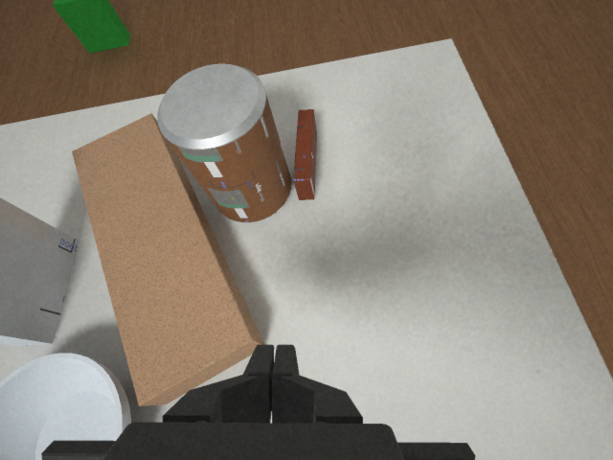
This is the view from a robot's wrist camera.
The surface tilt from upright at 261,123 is 1 degree.
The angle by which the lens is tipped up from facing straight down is 26 degrees.
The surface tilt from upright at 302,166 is 90 degrees.
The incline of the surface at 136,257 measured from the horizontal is 0 degrees.
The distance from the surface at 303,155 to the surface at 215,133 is 10 cm.
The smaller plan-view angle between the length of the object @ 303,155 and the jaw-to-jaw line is 88 degrees.
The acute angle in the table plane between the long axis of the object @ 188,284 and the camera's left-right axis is 61 degrees.
